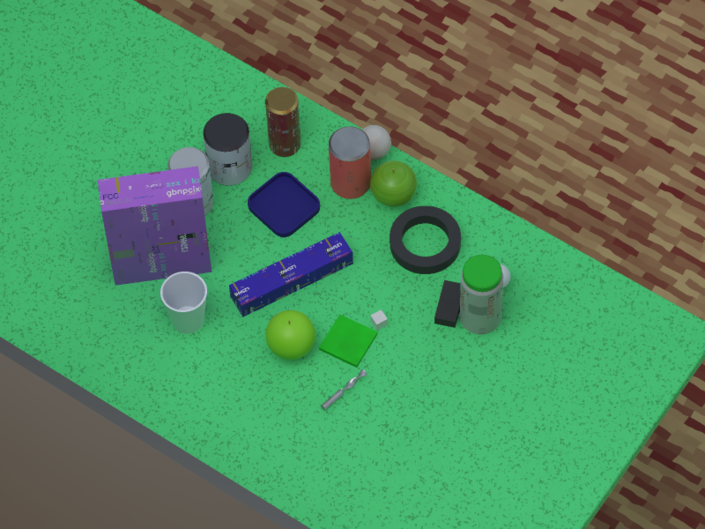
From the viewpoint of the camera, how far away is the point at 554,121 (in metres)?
5.427

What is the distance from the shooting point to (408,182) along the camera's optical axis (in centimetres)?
442.1

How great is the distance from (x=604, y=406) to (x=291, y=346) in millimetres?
494

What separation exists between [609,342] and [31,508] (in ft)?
3.084

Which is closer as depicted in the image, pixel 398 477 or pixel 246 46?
pixel 398 477

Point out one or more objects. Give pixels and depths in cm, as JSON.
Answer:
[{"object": "jar", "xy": [481, 294], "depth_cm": 423.4}, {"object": "cup", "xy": [185, 301], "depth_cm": 436.7}]

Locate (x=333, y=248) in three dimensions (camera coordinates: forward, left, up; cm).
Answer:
(438.6, 3.0, 2.6)

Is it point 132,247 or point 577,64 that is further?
point 577,64

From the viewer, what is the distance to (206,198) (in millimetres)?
4426

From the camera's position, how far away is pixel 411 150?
539.9 cm

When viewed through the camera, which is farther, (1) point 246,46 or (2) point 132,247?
(1) point 246,46

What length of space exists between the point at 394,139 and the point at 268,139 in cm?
92.6

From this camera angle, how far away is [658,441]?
5.067 metres

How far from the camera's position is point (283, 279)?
435.9 centimetres

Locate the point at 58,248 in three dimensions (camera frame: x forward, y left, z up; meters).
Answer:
(4.441, 0.472, 0.026)

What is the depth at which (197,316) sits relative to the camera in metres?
4.312

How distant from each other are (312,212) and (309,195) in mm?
38

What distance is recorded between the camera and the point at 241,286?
4354 millimetres
